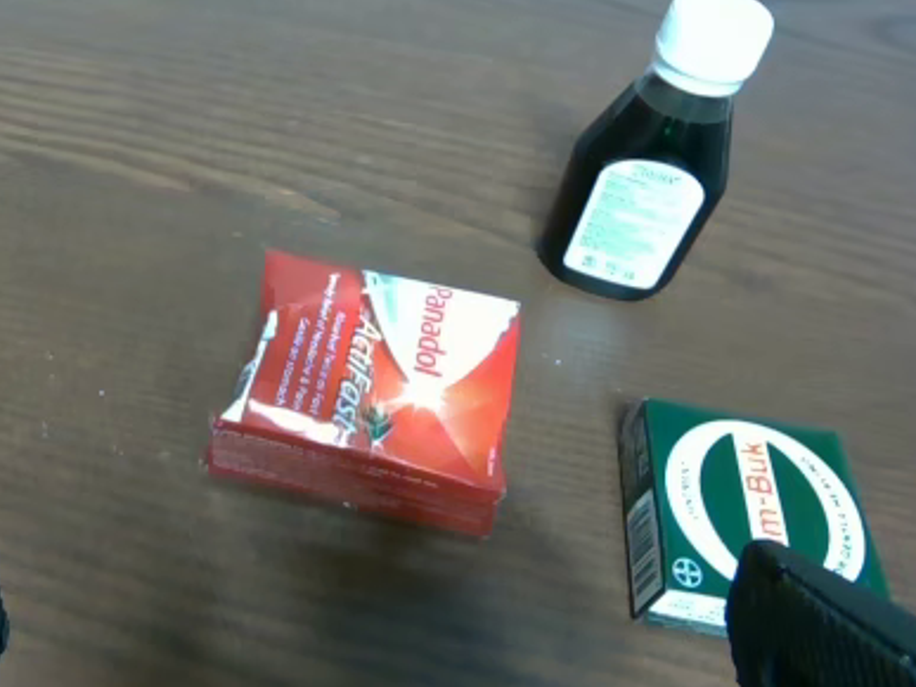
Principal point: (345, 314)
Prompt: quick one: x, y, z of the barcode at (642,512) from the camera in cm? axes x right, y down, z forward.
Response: (8.6, 5.8, 22.4)

